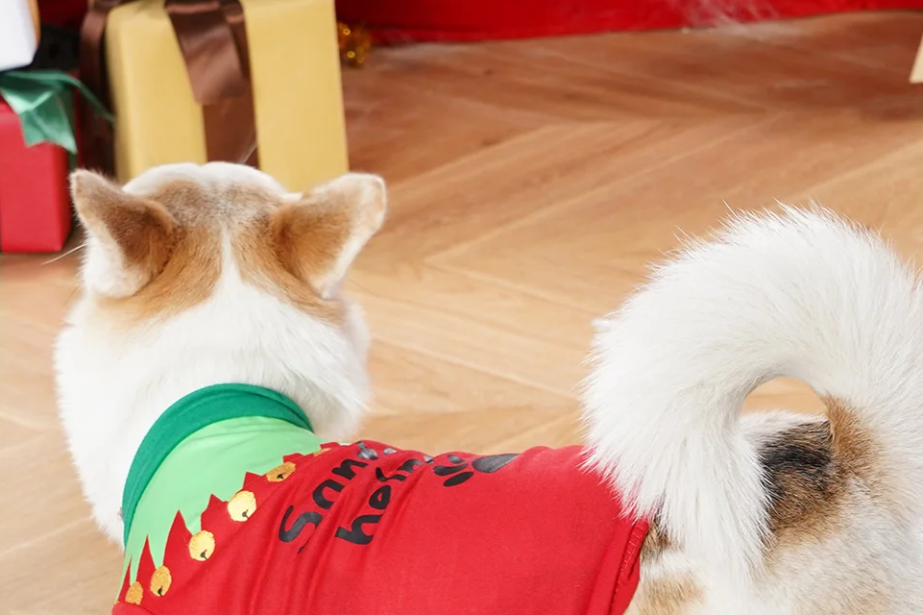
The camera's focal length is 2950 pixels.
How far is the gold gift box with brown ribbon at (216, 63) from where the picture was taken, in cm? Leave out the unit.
250
